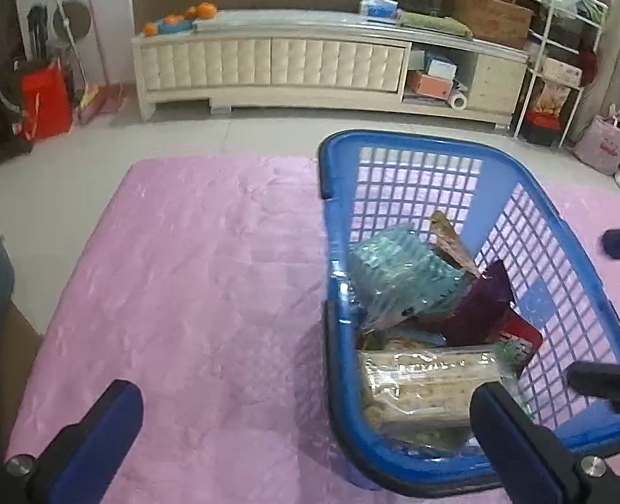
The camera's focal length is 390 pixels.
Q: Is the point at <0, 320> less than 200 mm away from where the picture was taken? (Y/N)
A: N
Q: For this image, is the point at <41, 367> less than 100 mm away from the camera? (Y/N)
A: N
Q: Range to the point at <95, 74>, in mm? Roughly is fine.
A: I'd say 1618 mm.
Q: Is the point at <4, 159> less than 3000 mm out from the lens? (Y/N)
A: Y
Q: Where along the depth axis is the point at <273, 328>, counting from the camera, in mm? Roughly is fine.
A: Roughly 322 mm from the viewpoint.
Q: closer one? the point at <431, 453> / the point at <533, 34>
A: That's the point at <431, 453>.
